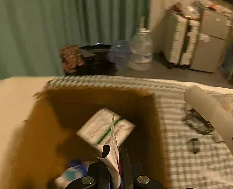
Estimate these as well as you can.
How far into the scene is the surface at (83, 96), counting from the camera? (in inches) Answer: It's roughly 12.1 inches from the lens.
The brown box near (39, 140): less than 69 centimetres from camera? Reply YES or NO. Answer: YES.
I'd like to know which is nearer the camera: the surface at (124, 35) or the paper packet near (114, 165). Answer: That's the paper packet near (114, 165).
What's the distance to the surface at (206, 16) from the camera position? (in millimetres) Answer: Estimated at 1245 millimetres.
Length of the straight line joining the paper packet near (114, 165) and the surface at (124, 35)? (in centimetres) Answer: It's about 201.3 centimetres.
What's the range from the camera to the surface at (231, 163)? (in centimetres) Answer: I'd estimate 30.5 centimetres.
